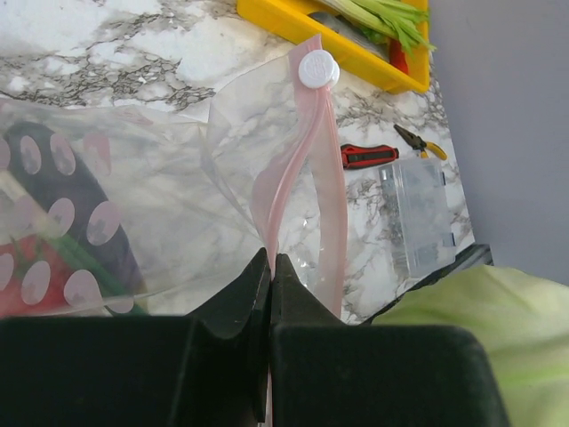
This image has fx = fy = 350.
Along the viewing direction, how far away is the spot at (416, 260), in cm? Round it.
61 cm
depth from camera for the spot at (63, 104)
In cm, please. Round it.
33 cm
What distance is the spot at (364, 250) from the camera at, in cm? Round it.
57 cm
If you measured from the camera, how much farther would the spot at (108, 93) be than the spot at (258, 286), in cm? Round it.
26 cm
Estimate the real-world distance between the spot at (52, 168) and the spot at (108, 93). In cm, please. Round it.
10 cm
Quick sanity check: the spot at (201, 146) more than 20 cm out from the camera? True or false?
true
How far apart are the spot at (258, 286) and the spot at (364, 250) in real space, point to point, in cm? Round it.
49 cm
